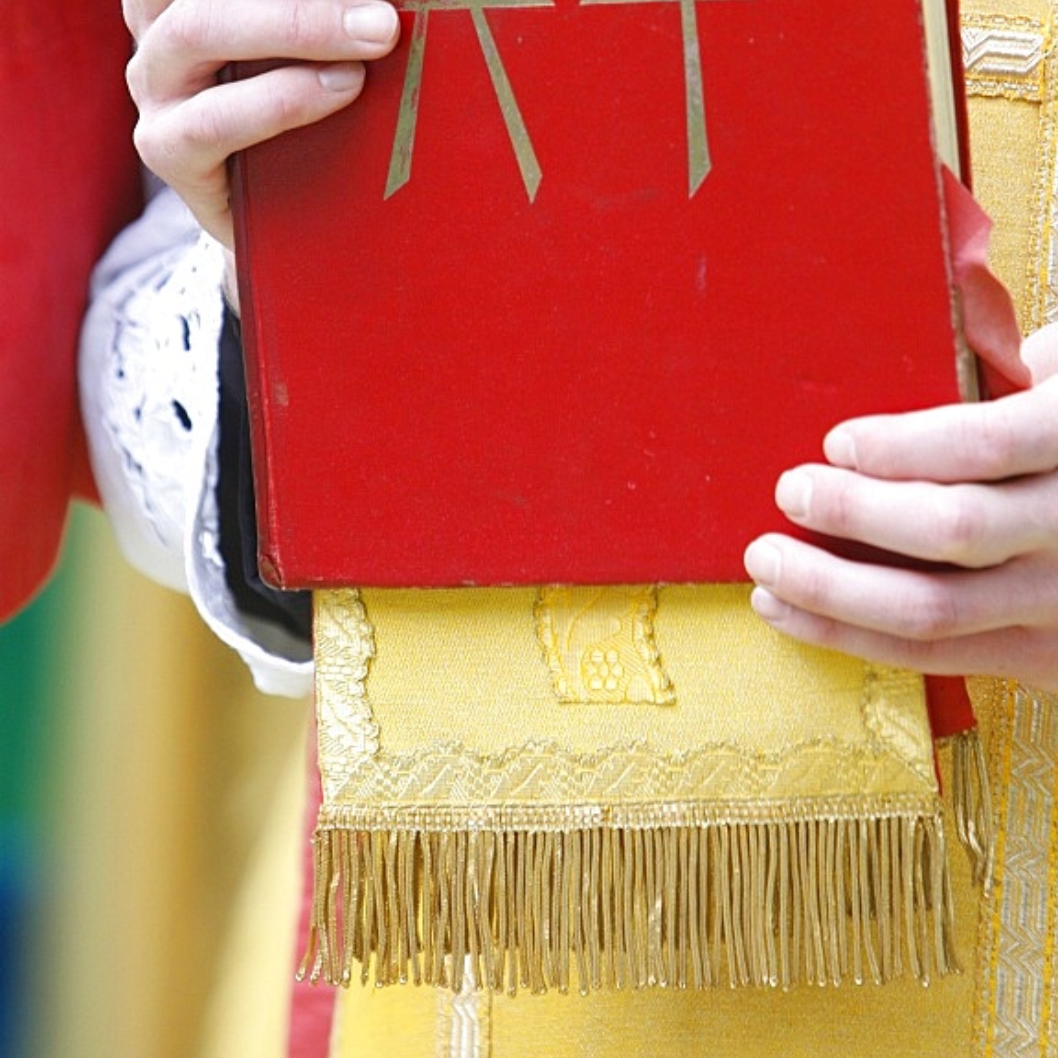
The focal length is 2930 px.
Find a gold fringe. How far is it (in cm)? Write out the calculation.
Position in the image: (636, 902)
Edges: (316, 908), (950, 902)
Size in the image = √((950 − 316)² + (908 − 902)²) = 634 px
True size ≈ 18.2 cm
Depth = focal length × true size ÷ size in the image = 2930 × 18.2 ÷ 634 = 84.1 cm
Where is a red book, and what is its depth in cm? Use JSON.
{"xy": [586, 6], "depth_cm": 79.6}
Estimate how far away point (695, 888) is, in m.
0.838
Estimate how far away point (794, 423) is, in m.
0.808
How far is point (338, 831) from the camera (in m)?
0.856
